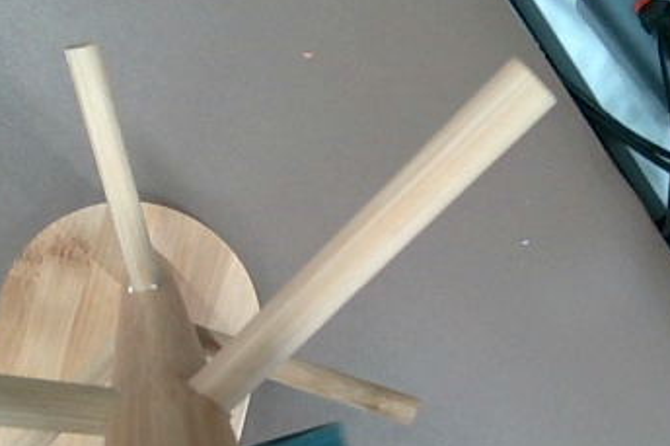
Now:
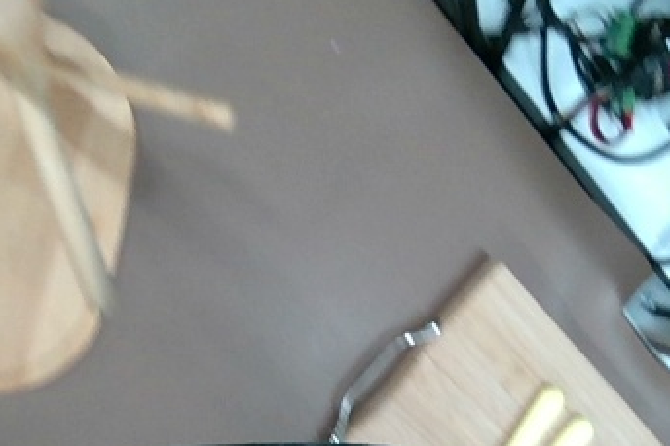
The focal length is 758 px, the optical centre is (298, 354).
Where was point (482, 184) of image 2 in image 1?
[663, 399]
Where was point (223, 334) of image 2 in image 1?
out of view
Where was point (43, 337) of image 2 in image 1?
out of view
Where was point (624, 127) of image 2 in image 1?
out of view
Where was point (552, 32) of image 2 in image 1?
out of view
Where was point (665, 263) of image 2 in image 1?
out of view
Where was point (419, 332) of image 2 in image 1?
out of view
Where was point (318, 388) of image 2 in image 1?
out of view
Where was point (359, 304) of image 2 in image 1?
out of view
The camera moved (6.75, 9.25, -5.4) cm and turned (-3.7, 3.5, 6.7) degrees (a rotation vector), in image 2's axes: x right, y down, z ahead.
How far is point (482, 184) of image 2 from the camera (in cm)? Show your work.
Match in image 1: (663, 399)
Lens distortion: small
With the camera's turn undone = (663, 399) rotated by (3.7, -3.5, -6.7) degrees = (607, 310)
Parallax in y = 310 - 184 = 126 px
Pixels from centre = 310 - 354 = -44 px
Depth = (focal length * move down - pixels from centre * move ahead) / parallax = (758 * 9.25 - (-44) * (-5.4)) / 126 = (7011.5 - 237.6) / 126 = 6773.9 / 126 = 53.8 cm
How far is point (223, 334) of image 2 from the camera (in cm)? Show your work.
Match in image 1: out of view, so can't triangulate
Estimated depth: about 50.3 cm
